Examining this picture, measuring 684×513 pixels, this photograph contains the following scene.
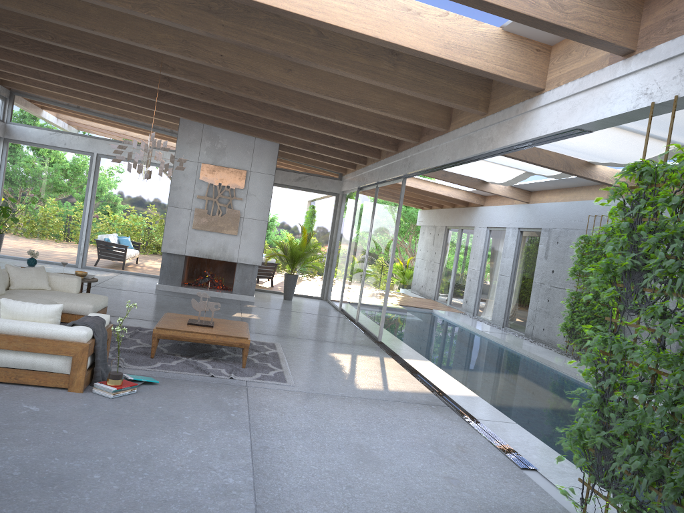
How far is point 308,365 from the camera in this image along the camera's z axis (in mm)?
7254

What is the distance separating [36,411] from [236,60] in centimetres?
438

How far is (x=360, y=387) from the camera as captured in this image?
6.58 meters

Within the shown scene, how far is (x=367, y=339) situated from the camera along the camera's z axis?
32.3 ft

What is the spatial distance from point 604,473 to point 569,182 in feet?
30.5

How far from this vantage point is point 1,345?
481 centimetres

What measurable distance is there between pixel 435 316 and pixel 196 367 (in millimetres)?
9954

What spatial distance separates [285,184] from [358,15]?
9.79 m

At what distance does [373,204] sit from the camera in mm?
11659

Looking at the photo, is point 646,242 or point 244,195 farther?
point 244,195

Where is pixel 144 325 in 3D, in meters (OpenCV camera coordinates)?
(-2.72, 0.95, 8.18)

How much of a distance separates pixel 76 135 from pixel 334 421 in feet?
36.4

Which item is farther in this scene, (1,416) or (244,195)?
(244,195)

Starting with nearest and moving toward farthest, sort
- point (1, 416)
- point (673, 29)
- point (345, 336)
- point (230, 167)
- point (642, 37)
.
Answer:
point (673, 29)
point (642, 37)
point (1, 416)
point (345, 336)
point (230, 167)

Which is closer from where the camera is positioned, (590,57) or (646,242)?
(646,242)

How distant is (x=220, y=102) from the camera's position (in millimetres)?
9181

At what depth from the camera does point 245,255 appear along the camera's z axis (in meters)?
12.3

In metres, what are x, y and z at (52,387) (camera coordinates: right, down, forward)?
(-2.44, 1.10, 4.99)

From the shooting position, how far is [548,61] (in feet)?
16.7

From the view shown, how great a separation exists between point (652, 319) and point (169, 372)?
14.5 ft

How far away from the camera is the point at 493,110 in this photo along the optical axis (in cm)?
613

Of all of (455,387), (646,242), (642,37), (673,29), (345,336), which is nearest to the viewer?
(646,242)

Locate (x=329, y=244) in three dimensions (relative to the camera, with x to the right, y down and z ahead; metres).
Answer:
(-0.31, -0.31, 14.75)
